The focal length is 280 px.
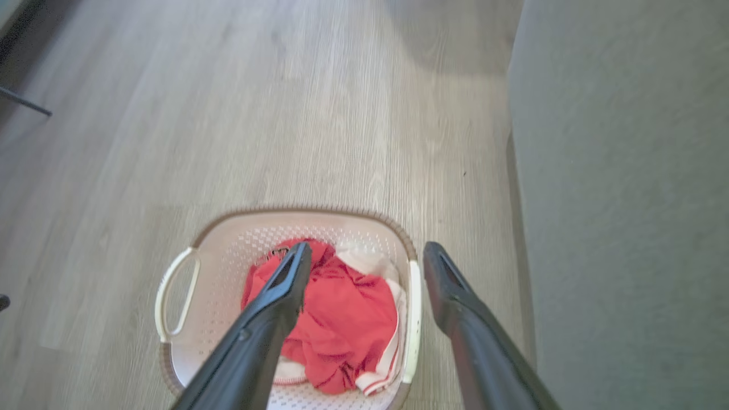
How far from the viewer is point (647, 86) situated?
0.149 metres

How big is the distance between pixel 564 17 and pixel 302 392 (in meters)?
0.478

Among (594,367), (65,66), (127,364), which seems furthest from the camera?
(65,66)

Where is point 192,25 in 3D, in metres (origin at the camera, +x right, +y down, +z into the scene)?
(-0.541, -0.561, 0.864)

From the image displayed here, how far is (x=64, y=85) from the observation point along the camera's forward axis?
3.079 ft

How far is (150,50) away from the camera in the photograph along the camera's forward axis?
871mm

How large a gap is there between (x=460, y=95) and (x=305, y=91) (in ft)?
1.110

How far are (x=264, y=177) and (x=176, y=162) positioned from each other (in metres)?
0.253

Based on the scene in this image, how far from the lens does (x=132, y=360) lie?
494 millimetres

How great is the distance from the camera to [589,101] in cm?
19.4

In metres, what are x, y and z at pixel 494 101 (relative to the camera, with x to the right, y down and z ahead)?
(0.242, -0.187, 0.516)

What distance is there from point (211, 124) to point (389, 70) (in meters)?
0.442

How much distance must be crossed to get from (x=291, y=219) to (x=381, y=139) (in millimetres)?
257

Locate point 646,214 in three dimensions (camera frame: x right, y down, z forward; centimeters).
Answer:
(15.5, 0.6, 14.9)

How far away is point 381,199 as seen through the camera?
0.499 metres

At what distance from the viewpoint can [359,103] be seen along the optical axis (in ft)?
1.938

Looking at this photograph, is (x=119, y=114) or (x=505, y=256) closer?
(x=505, y=256)

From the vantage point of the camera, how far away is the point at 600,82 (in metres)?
0.183

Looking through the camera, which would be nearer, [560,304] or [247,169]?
[560,304]

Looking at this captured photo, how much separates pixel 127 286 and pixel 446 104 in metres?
0.734

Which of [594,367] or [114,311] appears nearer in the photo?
[594,367]

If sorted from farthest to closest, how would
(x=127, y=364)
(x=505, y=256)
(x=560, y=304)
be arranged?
1. (x=127, y=364)
2. (x=505, y=256)
3. (x=560, y=304)

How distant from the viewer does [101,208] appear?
2.161 feet
